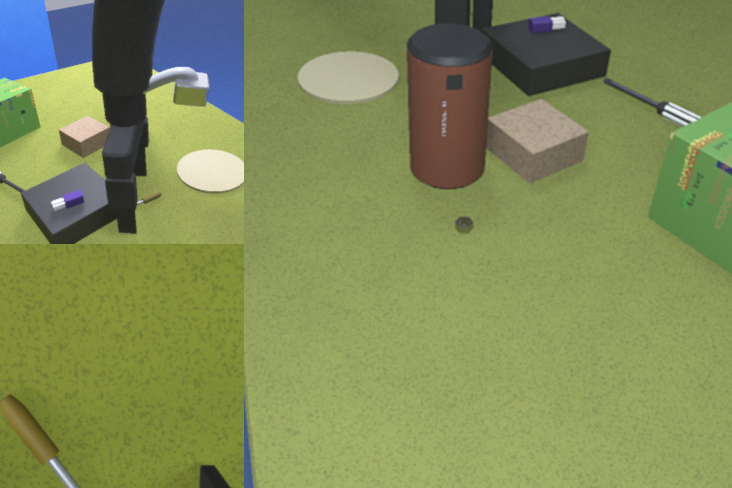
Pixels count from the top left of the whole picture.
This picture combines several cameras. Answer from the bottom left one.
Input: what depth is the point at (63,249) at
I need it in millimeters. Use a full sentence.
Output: From where the picture was taken, the point at (63,249) is about 162 mm away.
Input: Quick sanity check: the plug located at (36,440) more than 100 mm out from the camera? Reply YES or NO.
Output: YES
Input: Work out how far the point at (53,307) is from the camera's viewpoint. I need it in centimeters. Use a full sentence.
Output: The distance between the lens and the point at (53,307) is 16.5 cm.
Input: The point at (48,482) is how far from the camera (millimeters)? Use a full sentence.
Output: The camera sees the point at (48,482) at a depth of 176 mm.
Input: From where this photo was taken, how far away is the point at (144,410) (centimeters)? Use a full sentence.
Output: From where the picture was taken, the point at (144,410) is about 17.3 cm away.
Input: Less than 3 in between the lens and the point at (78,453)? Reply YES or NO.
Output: NO
